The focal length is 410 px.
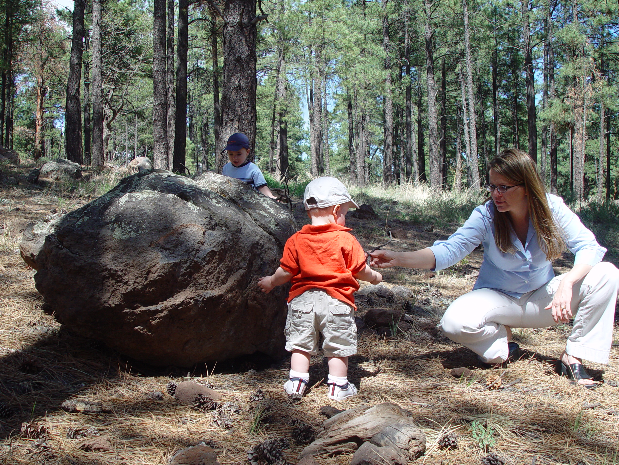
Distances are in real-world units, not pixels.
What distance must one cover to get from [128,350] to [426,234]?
5.99 meters

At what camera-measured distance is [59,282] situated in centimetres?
242

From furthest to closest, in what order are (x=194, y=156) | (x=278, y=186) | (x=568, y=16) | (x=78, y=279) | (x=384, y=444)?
(x=194, y=156), (x=568, y=16), (x=278, y=186), (x=78, y=279), (x=384, y=444)

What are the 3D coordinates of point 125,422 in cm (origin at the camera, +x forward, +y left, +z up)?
(204, 91, -94)

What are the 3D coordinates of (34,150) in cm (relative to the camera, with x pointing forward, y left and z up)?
(2214, 1478, 442)

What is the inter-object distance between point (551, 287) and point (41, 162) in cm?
1499

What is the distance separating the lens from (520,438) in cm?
197

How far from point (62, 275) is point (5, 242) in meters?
2.77

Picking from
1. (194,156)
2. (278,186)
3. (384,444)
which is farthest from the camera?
(194,156)

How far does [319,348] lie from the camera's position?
11.0ft

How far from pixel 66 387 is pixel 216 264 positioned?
1.07 metres

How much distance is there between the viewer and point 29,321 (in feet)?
9.85

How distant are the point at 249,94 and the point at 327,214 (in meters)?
3.65

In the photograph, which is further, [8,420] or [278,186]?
[278,186]

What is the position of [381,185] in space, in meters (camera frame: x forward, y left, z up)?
(14.68, -2.56, 1.69)

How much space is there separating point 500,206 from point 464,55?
91.7 ft

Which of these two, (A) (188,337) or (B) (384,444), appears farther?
(A) (188,337)

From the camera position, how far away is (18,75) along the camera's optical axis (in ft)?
90.1

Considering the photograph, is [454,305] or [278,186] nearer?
[454,305]

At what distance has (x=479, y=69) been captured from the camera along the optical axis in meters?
29.0

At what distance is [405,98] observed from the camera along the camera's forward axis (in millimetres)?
26750

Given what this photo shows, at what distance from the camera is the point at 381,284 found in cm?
499

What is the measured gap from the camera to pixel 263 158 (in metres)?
50.2
